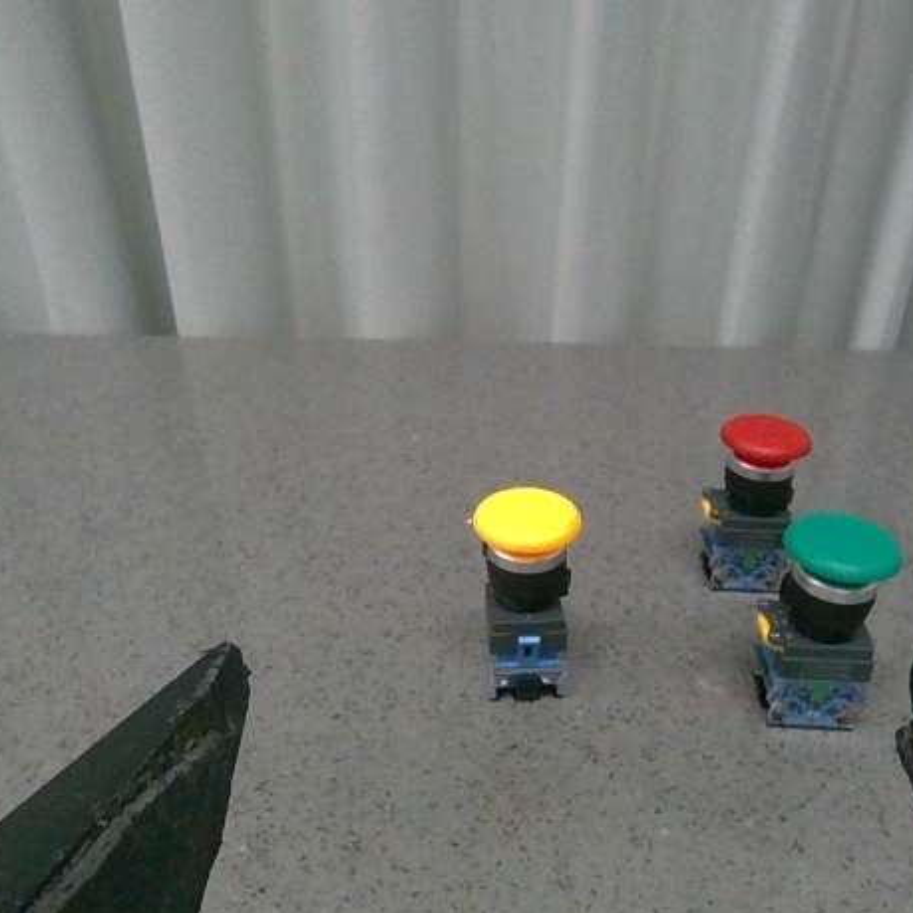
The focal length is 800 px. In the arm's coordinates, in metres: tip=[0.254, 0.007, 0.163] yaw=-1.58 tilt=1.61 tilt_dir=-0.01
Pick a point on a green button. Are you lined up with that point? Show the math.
Green button: at (838, 599)
Spot straight below the gripper: below the picture
Error right in the picture ≈ 0.106 m
Error up in the picture ≈ 0.134 m
Picture right, in the arm's axes = (cos(yaw), sin(yaw)) = (cos(-1.58), sin(-1.58)) = (-0.009, -1.000)
Picture up, in the arm's axes = (-sin(yaw), cos(yaw)) = (1.000, -0.009)
Move = error right × picture right + error up × picture up = 0.106 × (-0.009, -1.000) + 0.134 × (1.000, -0.009) = (0.133, -0.107) m
Target = tip + move = (0.254, 0.007) + (0.133, -0.107) = (0.387, -0.100) m
Length of the move = √(0.133² + (-0.107)²) = 0.171 m
Lined up (within 0.02 m)? 0.171 ≥ 0.02, so no
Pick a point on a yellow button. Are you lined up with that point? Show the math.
Yellow button: at (526, 577)
Spot straight below the gripper: below the picture
Error right in the picture ≈ 0.005 m
Error up in the picture ≈ 0.157 m
Picture right, in the arm's axes = (cos(yaw), sin(yaw)) = (cos(-1.58), sin(-1.58)) = (-0.009, -1.000)
Picture up, in the arm's axes = (-sin(yaw), cos(yaw)) = (1.000, -0.009)
Move = error right × picture right + error up × picture up = 0.005 × (-0.009, -1.000) + 0.157 × (1.000, -0.009) = (0.157, -0.006) m
Target = tip + move = (0.254, 0.007) + (0.157, -0.006) = (0.411, 0.001) m
Length of the move = √(0.157² + (-0.006)²) = 0.157 m
Lined up (within 0.02 m)? 0.157 ≥ 0.02, so no
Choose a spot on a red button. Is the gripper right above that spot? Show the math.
Red button: at (764, 480)
Spot straight below the gripper: below the picture
Error right in the picture ≈ 0.109 m
Error up in the picture ≈ 0.223 m
Picture right, in the arm's axes = (cos(yaw), sin(yaw)) = (cos(-1.58), sin(-1.58)) = (-0.009, -1.000)
Picture up, in the arm's axes = (-sin(yaw), cos(yaw)) = (1.000, -0.009)
Move = error right × picture right + error up × picture up = 0.109 × (-0.009, -1.000) + 0.223 × (1.000, -0.009) = (0.222, -0.111) m
Target = tip + move = (0.254, 0.007) + (0.222, -0.111) = (0.476, -0.104) m
Length of the move = √(0.222² + (-0.111)²) = 0.248 m
Lined up (within 0.02 m)? 0.248 ≥ 0.02, so no
